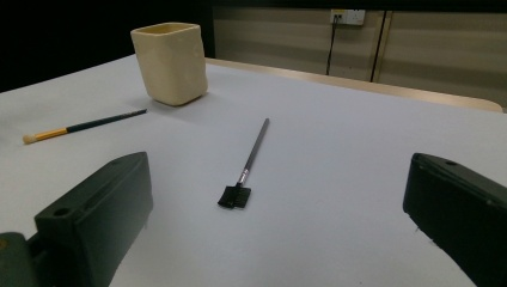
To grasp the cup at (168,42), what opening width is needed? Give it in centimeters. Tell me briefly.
A gripper closing on the cup at (168,42) needs an opening of about 9.6 centimeters.
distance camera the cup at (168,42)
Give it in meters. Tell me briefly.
Along the camera's viewing axis, the cup at (168,42) is 0.355 meters out.
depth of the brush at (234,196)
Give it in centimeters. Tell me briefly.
The camera is separated from the brush at (234,196) by 23.8 centimeters.
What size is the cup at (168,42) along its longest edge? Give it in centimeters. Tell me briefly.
End to end, the cup at (168,42) spans about 14.0 centimeters.
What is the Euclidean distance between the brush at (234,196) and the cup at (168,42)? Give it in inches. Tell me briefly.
The straight-line distance between the brush at (234,196) and the cup at (168,42) is 9.5 inches.
